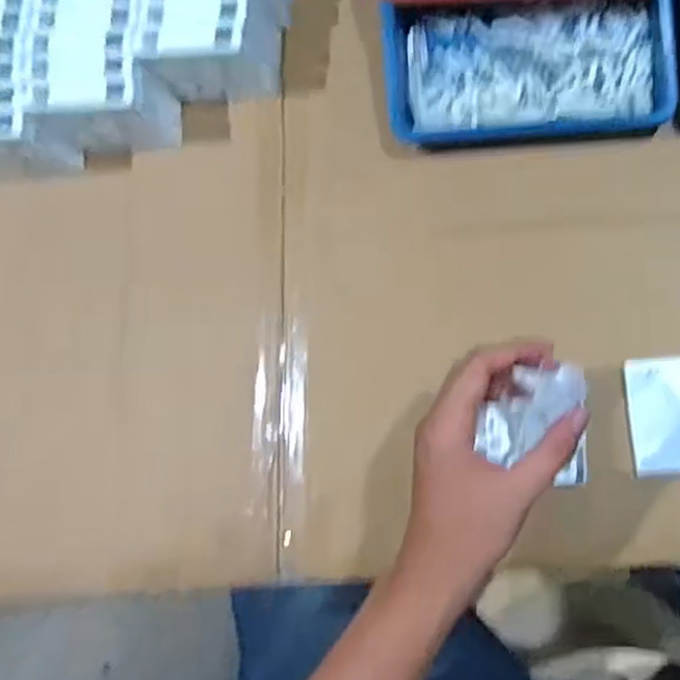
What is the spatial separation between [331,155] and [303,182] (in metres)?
0.034

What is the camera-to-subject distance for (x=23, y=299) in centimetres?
71.5

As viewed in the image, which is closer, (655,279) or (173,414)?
(655,279)

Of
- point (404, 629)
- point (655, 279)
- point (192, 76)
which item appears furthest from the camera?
point (192, 76)

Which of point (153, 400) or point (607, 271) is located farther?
point (153, 400)

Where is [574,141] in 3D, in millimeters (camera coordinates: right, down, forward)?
(205, -175, 601)

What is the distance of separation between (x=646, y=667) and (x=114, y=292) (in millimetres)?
551

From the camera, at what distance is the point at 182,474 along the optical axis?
2.092ft

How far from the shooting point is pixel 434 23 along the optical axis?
23.72 inches

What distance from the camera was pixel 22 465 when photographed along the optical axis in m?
0.702

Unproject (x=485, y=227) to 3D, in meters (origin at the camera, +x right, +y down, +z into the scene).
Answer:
(0.126, -0.098, 0.611)

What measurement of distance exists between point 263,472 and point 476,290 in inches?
8.83

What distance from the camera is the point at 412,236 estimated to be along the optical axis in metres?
0.616

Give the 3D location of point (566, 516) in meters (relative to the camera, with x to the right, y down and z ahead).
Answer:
(0.187, 0.143, 0.590)

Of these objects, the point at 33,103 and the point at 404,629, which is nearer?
the point at 404,629

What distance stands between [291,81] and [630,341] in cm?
37.8

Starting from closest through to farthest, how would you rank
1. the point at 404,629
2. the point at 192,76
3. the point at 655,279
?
the point at 404,629, the point at 655,279, the point at 192,76

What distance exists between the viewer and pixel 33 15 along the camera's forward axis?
626 millimetres

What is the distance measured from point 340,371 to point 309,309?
5.8 centimetres

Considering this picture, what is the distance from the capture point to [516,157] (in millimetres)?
608

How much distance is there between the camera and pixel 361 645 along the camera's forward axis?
0.437 m

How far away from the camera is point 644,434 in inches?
21.59

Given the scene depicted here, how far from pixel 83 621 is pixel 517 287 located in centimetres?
111.8
